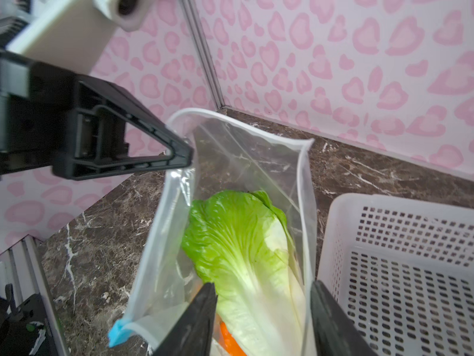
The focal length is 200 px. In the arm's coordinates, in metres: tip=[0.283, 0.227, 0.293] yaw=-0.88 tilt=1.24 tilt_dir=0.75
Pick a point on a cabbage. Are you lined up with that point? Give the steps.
Cabbage: pixel (238, 245)
Going straight down, the gripper lands at: (294, 354)
Gap right in the image ≈ -0.038 m
Gap up in the image ≈ 0.069 m
Image right, in the arm's axes = (cos(yaw), sin(yaw)) = (cos(-0.88), sin(-0.88)) = (0.637, -0.771)
Image up, in the arm's axes = (-sin(yaw), cos(yaw)) = (0.771, 0.637)
Move = gap right × image right + gap up × image up = -0.038 × (0.637, -0.771) + 0.069 × (0.771, 0.637) = (0.029, 0.073) m
Goal = tip + move = (0.283, 0.227) + (0.029, 0.073) = (0.312, 0.300) m
Length of the move = √(0.029² + 0.073²) = 0.079 m
Lined up (within 0.02 m)? 0.079 ≥ 0.02, so no
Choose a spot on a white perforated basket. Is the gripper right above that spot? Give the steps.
White perforated basket: pixel (433, 275)
Going straight down, the gripper lands at: (294, 354)
Gap right in the image ≈ 0.237 m
Gap up in the image ≈ 0.088 m
Image right, in the arm's axes = (cos(yaw), sin(yaw)) = (cos(-0.88), sin(-0.88)) = (0.637, -0.771)
Image up, in the arm's axes = (-sin(yaw), cos(yaw)) = (0.771, 0.637)
Move = gap right × image right + gap up × image up = 0.237 × (0.637, -0.771) + 0.088 × (0.771, 0.637) = (0.219, -0.127) m
Goal = tip + move = (0.283, 0.227) + (0.219, -0.127) = (0.502, 0.100) m
Length of the move = √(0.219² + (-0.127)²) = 0.253 m
Lined up (within 0.02 m)? 0.253 ≥ 0.02, so no
